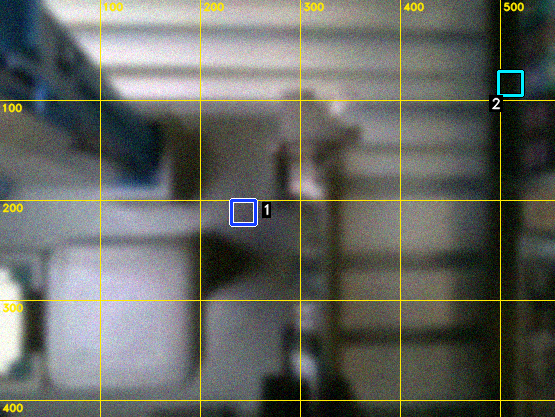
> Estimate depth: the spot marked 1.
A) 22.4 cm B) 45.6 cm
A
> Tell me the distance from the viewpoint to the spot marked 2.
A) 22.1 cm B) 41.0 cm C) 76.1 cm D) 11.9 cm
A
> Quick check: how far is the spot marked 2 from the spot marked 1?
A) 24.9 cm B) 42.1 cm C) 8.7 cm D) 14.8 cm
D
